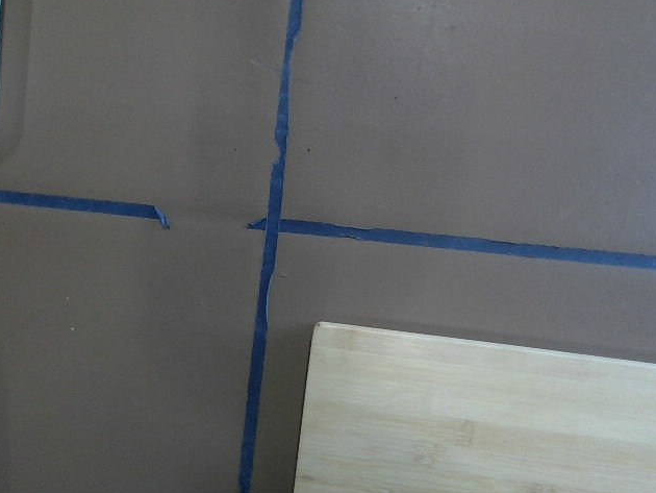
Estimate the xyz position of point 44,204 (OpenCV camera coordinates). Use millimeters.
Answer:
(-217, -32, 368)

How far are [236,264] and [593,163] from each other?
0.894 feet

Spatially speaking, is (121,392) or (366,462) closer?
(366,462)

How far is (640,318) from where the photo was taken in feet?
1.149

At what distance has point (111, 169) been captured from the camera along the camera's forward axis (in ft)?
1.199

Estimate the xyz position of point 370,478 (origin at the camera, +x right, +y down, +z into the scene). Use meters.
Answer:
(0.030, 0.165, 0.343)

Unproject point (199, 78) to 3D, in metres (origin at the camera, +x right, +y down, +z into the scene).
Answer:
(-0.097, -0.126, 0.362)

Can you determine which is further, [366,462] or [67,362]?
[67,362]

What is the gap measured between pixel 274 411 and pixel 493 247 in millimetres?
203

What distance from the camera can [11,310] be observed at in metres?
0.370

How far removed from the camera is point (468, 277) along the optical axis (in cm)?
35.5

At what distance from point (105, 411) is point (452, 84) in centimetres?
35.8

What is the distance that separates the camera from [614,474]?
0.337 meters

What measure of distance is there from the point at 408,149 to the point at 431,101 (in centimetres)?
3.9

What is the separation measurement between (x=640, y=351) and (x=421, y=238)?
0.180 m

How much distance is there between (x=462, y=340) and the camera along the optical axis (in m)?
0.345

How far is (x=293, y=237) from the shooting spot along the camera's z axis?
14.19 inches

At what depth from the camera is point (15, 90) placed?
368mm

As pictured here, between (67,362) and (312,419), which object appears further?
(67,362)

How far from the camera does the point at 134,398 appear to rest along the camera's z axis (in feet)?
1.205

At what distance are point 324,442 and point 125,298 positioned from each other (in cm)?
18.3
